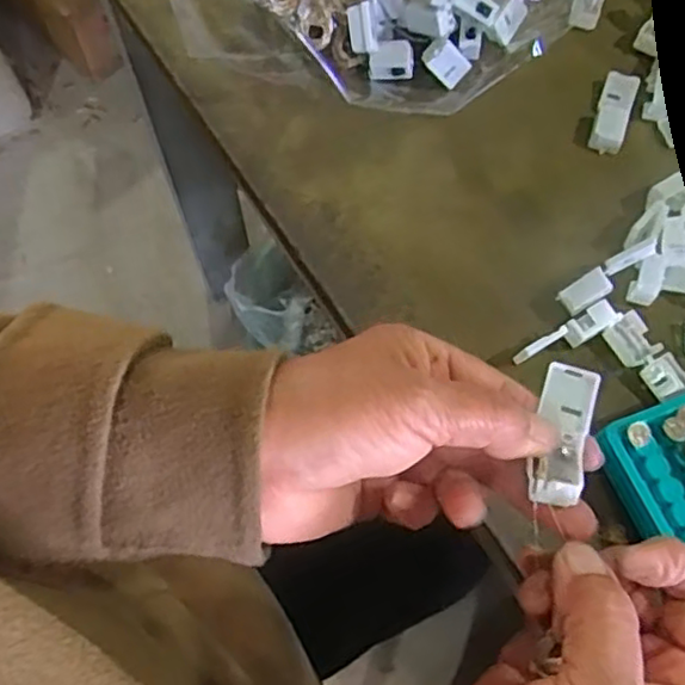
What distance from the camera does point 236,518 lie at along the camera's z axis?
0.24 m

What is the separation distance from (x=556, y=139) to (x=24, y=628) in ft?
1.24

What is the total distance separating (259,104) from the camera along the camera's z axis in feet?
1.44

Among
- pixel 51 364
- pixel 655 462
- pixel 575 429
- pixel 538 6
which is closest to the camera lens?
pixel 51 364

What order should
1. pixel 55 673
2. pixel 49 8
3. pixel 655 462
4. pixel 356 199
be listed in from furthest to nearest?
pixel 49 8 → pixel 356 199 → pixel 655 462 → pixel 55 673

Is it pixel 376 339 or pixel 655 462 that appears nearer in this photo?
pixel 376 339

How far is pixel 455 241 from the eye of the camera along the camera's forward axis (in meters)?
0.41

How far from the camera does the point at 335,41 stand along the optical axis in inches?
17.25

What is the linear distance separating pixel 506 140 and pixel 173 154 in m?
0.53

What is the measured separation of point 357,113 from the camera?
17.05 inches

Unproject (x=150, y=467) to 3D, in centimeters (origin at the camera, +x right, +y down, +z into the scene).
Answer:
(-6.2, 4.0, 23.6)

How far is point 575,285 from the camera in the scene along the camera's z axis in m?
0.38

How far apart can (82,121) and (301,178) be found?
101.5 cm

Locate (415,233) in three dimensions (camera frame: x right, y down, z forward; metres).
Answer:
(0.041, -0.061, 0.407)

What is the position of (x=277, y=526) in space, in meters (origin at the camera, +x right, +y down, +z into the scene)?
(-0.022, 0.062, 0.248)

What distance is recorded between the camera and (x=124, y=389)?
9.32 inches

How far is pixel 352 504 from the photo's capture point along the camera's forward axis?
10.92 inches

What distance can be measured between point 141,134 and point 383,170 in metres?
0.99

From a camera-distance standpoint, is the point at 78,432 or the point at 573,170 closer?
the point at 78,432

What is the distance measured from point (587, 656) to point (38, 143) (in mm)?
1284

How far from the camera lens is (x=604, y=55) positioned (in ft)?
1.50

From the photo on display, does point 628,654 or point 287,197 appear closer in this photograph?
point 628,654

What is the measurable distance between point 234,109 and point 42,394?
0.26 meters
